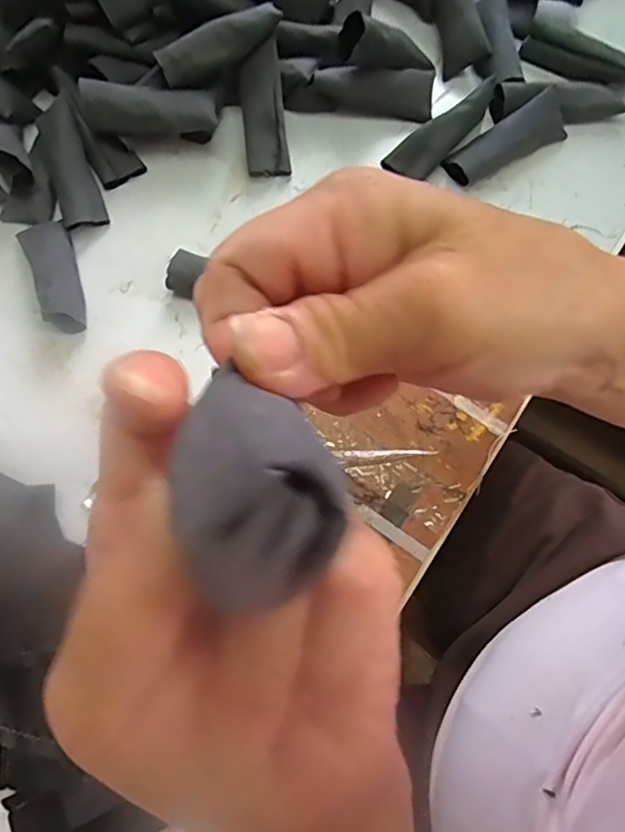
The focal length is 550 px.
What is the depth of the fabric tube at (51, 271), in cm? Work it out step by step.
Endpoints: (38, 224), (74, 334)
Actual size ≈ 9.1 cm
Size in pixels = √((74 - 38)² + (334 - 224)²) = 116 px
Depth = focal length · actual size / size in pixels = 550 · 9.1 / 116 = 43.1 cm
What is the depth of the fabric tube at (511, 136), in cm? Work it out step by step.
Endpoints: (450, 177), (560, 99)
Actual size ≈ 11.1 cm
Size in pixels = √((560 - 450)² + (177 - 99)²) = 135 px
Depth = focal length · actual size / size in pixels = 550 · 11.1 / 135 = 45.2 cm
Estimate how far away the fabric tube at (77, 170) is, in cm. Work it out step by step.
Endpoints: (57, 96), (99, 225)
Actual size ≈ 11.2 cm
Size in pixels = √((99 - 57)² + (225 - 96)²) = 136 px
Depth = focal length · actual size / size in pixels = 550 · 11.2 / 136 = 45.3 cm
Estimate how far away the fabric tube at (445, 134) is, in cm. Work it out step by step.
Endpoints: (495, 78), (399, 174)
Actual size ≈ 11.3 cm
Size in pixels = √((495 - 399)² + (174 - 78)²) = 136 px
Depth = focal length · actual size / size in pixels = 550 · 11.3 / 136 = 45.7 cm
